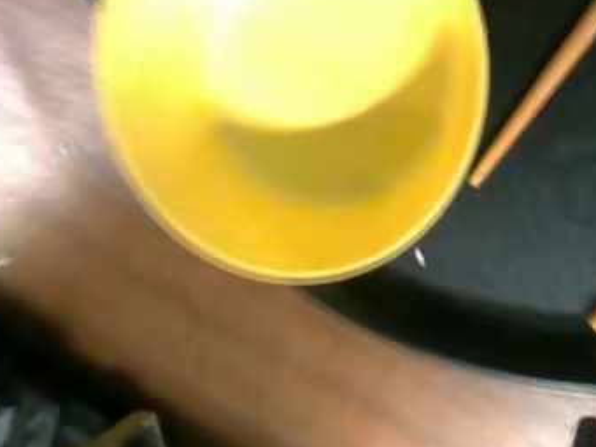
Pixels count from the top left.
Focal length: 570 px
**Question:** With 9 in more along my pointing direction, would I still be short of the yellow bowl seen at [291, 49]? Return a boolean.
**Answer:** False

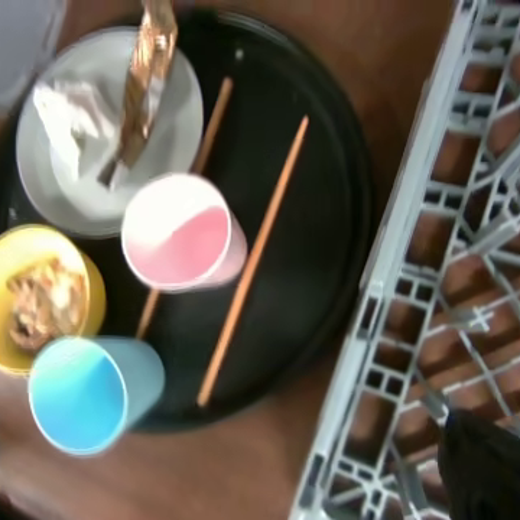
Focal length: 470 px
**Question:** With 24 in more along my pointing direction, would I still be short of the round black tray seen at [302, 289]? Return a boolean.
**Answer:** False

